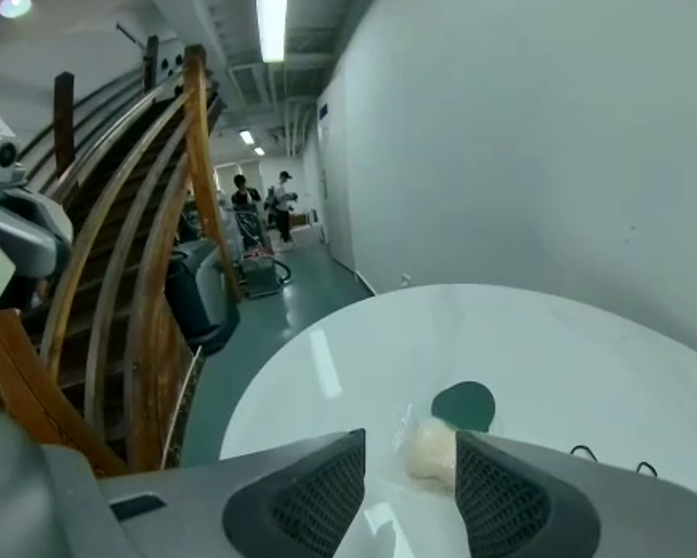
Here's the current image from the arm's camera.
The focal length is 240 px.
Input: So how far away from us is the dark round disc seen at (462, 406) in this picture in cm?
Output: 18.2 cm.
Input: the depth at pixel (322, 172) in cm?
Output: 328.7 cm.
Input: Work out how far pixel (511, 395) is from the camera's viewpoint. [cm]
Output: 18.7 cm.
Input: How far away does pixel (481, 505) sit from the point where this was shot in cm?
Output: 6.2 cm.
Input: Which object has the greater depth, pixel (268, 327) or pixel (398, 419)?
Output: Pixel (268, 327).
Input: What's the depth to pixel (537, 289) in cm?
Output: 49.2 cm.
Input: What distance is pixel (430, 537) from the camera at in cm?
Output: 9.8 cm.
